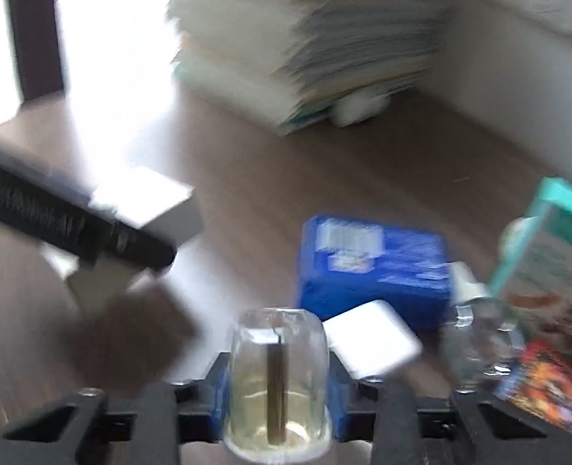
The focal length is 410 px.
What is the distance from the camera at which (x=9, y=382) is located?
0.564 feet

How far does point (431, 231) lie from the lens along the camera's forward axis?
1.005 ft

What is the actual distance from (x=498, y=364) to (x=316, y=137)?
277mm

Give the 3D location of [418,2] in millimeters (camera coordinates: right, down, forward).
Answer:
(138, -240, 372)

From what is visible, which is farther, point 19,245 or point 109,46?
point 109,46

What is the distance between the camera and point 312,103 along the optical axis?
376mm

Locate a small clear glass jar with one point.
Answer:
(279, 386)

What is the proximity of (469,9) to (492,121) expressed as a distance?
15.8cm

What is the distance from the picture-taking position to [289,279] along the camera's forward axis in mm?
254

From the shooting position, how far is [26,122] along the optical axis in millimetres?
399

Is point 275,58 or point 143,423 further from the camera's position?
point 275,58

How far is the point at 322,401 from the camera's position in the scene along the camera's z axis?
0.359 feet

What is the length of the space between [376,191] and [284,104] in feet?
0.409

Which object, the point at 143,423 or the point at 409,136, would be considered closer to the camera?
the point at 143,423

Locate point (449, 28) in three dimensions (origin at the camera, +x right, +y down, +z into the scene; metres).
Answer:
(0.211, -0.265, 0.465)

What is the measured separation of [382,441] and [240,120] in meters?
0.385

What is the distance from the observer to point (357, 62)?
0.364m

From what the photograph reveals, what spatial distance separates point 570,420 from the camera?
169 millimetres
